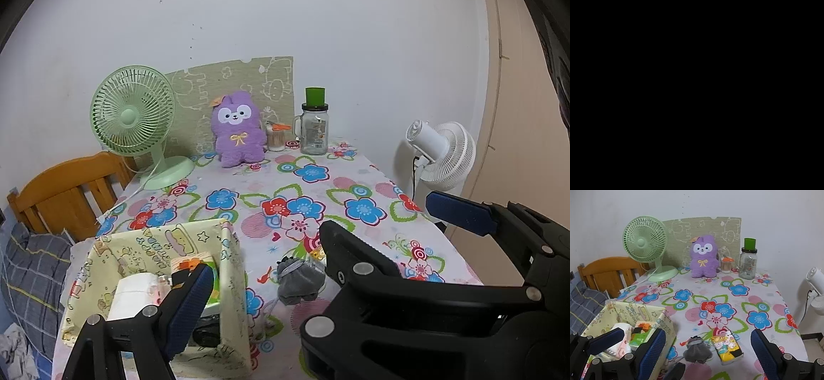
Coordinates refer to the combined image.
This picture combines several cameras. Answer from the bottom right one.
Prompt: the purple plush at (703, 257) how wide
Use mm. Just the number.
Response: 127

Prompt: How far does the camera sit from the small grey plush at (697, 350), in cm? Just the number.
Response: 25.0

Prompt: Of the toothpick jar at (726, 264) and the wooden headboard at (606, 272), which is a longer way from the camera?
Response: wooden headboard

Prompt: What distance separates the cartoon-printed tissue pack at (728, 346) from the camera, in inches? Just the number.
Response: 10.5

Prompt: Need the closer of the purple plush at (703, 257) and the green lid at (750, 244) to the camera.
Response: green lid

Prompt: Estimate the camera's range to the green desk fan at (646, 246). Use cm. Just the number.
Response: 45.4

